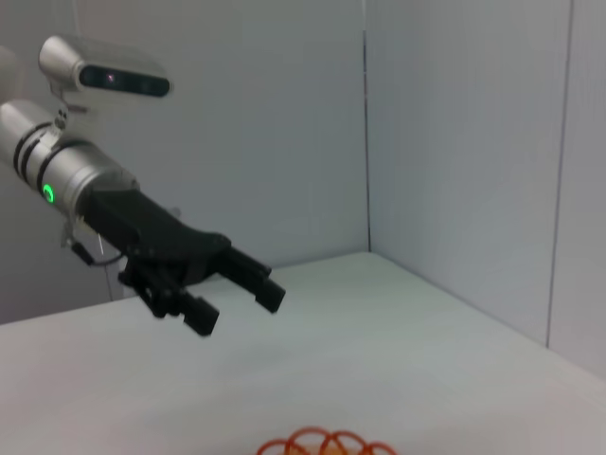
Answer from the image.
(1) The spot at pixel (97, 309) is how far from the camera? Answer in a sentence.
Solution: It's 76.9 cm away.
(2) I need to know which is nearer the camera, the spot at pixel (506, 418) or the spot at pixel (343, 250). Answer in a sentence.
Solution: The spot at pixel (506, 418) sits closer.
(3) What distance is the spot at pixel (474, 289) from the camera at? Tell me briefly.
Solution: 69.8 cm.
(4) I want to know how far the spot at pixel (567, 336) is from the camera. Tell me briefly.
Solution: Somewhere near 56.4 cm.
